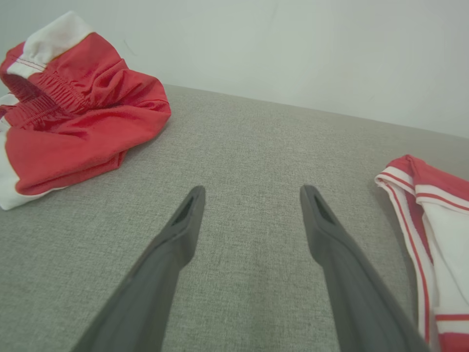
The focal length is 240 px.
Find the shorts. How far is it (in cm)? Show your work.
Position in the image: (74, 112)
Opposite edges: (17, 45), (99, 175)
Apparent span = √((99 − 17)² + (175 − 45)²) = 154 px
Actual span ≈ 12.7 cm
Distance = focal length × actual span / apparent span = 240 × 12.7 / 154 = 19.8 cm
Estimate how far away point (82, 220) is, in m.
0.17
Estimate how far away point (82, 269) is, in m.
0.15
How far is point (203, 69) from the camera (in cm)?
54.8
